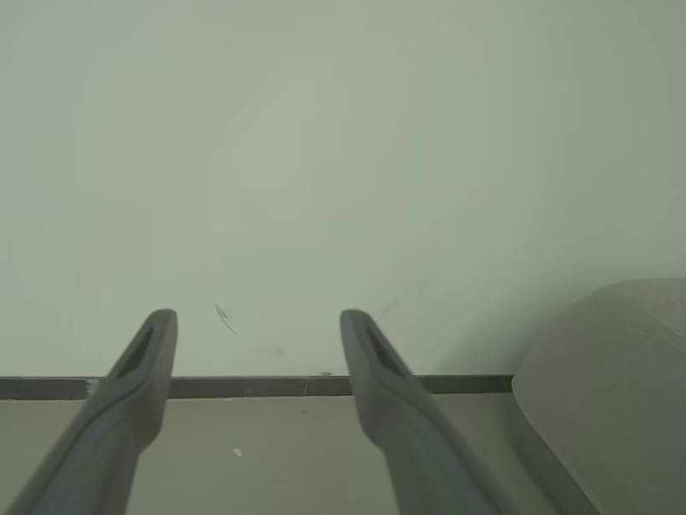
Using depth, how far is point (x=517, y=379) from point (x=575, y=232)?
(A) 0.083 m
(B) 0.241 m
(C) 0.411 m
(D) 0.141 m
B
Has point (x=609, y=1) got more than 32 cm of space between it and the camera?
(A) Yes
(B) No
A
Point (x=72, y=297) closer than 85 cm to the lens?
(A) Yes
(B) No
A
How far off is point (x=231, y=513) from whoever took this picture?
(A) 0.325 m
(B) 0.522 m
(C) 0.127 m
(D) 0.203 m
B
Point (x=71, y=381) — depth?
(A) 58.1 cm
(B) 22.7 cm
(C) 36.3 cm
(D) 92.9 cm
A
